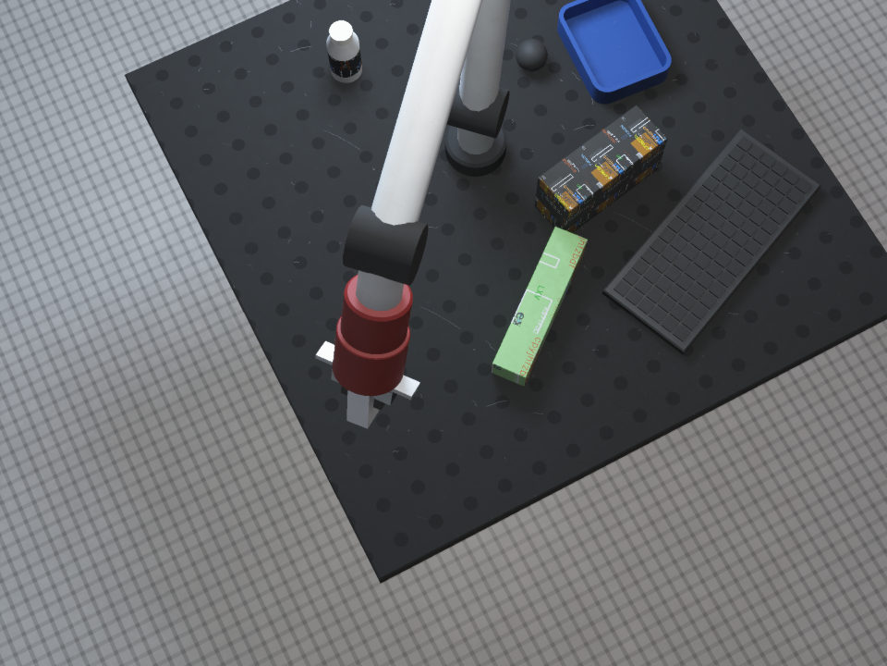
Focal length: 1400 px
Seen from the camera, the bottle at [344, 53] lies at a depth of 6.0 feet.
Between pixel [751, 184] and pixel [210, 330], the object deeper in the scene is pixel [210, 330].
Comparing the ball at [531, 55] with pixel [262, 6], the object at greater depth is pixel [262, 6].
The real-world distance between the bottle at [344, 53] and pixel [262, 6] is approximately 3.3 feet.
